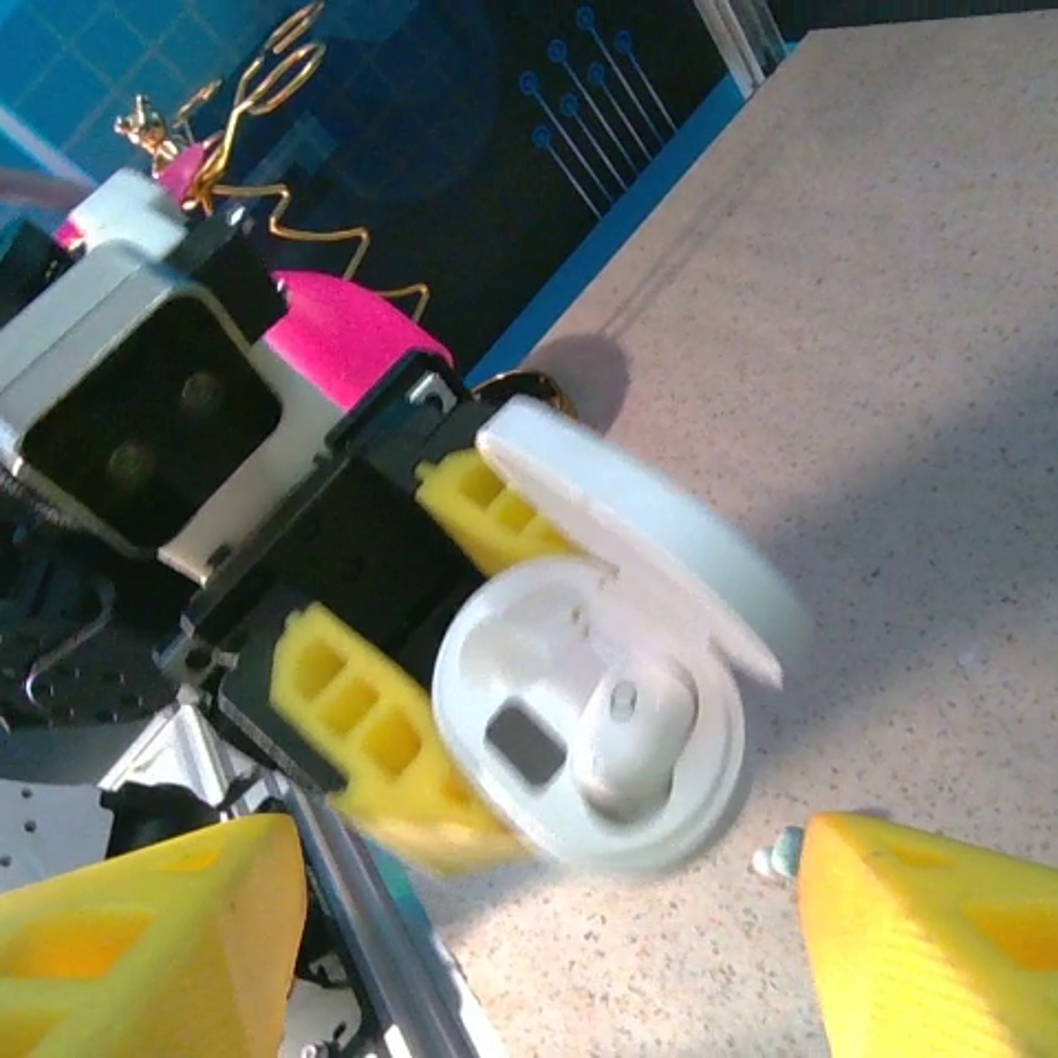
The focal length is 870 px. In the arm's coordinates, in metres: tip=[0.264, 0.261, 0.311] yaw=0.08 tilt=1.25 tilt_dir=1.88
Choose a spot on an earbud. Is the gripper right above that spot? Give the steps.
Earbud: pixel (633, 739)
Where the gripper would land: below the image
Offset right in the image ≈ 0.000 m
Offset up in the image ≈ 0.024 m
Image right, in the arm's axes = (cos(yaw), sin(yaw)) = (cos(0.08), sin(0.08)) = (0.997, 0.080)
Image up, in the arm's axes = (-sin(yaw), cos(yaw)) = (-0.080, 0.997)
Move = offset right × image right + offset up × image up = 0.000 × (0.997, 0.080) + 0.024 × (-0.080, 0.997) = (-0.002, 0.024) m
New position = tip + move = (0.264, 0.261) + (-0.002, 0.024) = (0.262, 0.285) m
Distance to move = √((-0.002)² + 0.024²) = 0.024 m
Lined up (within 0.02 m)? 0.024 ≥ 0.02, so no
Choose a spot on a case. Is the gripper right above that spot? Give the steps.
Case: pixel (589, 706)
Where the gripper would land: below the image
Offset right in the image ≈ -0.006 m
Offset up in the image ≈ 0.032 m
Image right, in the arm's axes = (cos(yaw), sin(yaw)) = (cos(0.08), sin(0.08)) = (0.997, 0.080)
Image up, in the arm's axes = (-sin(yaw), cos(yaw)) = (-0.080, 0.997)
Move = offset right × image right + offset up × image up = -0.006 × (0.997, 0.080) + 0.032 × (-0.080, 0.997) = (-0.009, 0.031) m
New position = tip + move = (0.264, 0.261) + (-0.009, 0.031) = (0.255, 0.292) m
Distance to move = √((-0.009)² + 0.031²) = 0.032 m
Lined up (within 0.02 m)? 0.032 ≥ 0.02, so no
